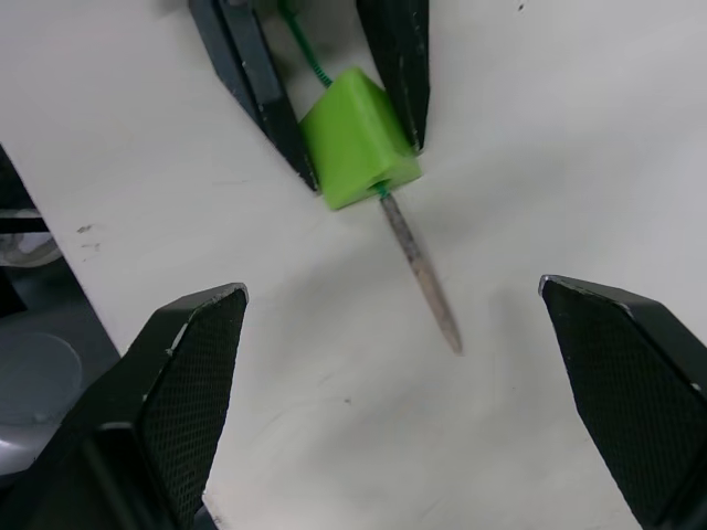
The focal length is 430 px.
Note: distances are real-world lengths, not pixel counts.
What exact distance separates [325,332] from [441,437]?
46mm

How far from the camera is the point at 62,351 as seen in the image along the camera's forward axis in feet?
0.86

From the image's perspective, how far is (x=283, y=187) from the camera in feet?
0.44

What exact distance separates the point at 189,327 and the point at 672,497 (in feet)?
0.25

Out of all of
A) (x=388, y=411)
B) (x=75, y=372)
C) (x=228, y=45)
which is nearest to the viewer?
(x=228, y=45)

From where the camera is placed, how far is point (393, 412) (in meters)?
0.13

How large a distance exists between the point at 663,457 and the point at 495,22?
130mm

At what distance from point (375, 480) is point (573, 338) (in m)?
0.07

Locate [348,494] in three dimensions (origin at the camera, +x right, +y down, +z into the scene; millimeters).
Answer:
(-2, 67, 124)

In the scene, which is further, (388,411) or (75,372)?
(75,372)

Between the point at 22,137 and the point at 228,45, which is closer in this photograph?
the point at 228,45

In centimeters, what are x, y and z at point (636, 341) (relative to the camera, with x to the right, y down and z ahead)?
(4.5, 1.3, 6.9)

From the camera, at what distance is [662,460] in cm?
6.3

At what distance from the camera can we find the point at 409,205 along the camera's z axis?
133mm

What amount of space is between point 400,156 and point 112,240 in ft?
0.30

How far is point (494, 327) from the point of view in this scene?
0.13 meters

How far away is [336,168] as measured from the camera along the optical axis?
4.78 inches

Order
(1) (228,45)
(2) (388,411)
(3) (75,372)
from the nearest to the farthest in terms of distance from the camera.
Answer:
(1) (228,45) < (2) (388,411) < (3) (75,372)

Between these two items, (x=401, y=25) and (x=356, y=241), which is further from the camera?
(x=356, y=241)

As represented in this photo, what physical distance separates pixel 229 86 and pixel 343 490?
4.58 inches

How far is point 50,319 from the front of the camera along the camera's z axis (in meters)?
0.27

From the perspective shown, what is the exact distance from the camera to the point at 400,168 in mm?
118

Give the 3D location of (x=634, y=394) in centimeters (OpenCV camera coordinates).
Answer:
(4.5, 2.2, 6.9)
